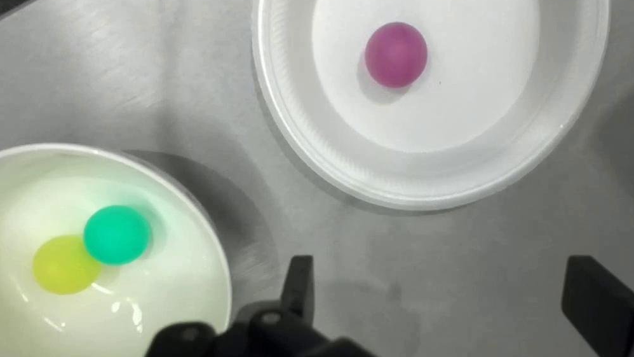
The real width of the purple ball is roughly 3.8 cm.
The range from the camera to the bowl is 28.4 cm.
